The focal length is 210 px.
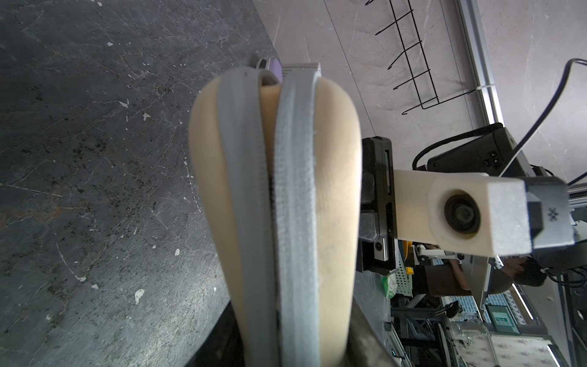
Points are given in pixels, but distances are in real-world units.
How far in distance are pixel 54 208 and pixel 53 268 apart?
0.048 metres

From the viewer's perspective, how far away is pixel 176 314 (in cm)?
23.5

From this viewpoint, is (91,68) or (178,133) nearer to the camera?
(91,68)

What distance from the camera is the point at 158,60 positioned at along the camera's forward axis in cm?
30.7

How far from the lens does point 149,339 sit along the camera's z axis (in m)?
0.210

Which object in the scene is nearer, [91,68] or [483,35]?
[91,68]

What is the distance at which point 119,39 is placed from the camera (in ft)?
0.883

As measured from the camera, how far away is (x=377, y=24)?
58.1 centimetres

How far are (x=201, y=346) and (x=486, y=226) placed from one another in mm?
117

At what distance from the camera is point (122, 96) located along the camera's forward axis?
0.828 ft

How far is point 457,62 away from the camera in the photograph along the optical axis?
0.554 m

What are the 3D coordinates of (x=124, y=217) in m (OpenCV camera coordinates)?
(-0.182, 0.042, 0.221)

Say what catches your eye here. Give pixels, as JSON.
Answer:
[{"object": "person", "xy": [523, 273]}]

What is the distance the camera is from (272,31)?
2.241 ft

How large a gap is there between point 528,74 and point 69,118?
0.896 metres

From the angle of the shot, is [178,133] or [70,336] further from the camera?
[178,133]

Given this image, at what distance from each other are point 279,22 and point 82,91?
613mm

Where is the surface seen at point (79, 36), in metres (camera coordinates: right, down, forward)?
(-0.243, -0.148, 0.233)
